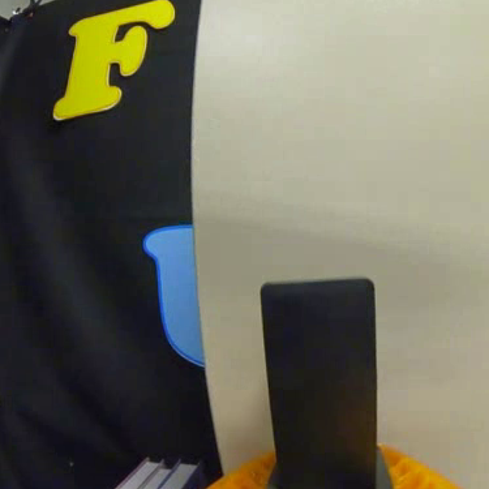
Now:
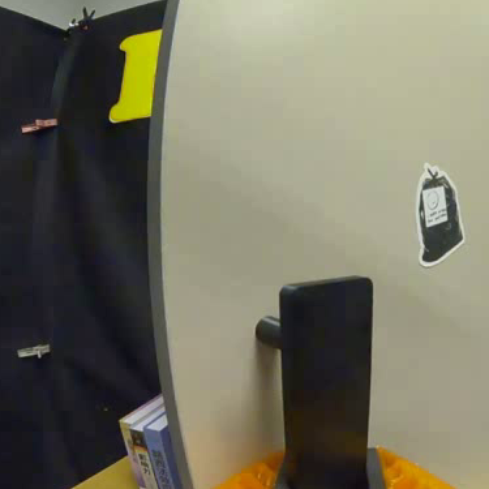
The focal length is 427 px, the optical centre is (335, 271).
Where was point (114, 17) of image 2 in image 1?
[64, 1]
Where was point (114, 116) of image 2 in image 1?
[58, 113]
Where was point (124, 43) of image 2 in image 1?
[74, 28]
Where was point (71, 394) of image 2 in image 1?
[29, 450]
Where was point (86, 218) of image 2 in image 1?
[26, 239]
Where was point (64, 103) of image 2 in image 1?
[0, 101]
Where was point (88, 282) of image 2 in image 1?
[31, 314]
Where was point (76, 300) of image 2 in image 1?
[20, 336]
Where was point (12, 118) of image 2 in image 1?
out of view
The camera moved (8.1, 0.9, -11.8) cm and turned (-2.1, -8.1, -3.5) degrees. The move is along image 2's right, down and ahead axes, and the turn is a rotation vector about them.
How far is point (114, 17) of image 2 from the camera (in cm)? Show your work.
Same point in image 1: (64, 1)
Lens distortion: too large to triangulate
Depth by eye ≈ 86.8 cm
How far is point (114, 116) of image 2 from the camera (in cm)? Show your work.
Same point in image 1: (58, 113)
Lens distortion: too large to triangulate
Depth by eye ≈ 89.7 cm
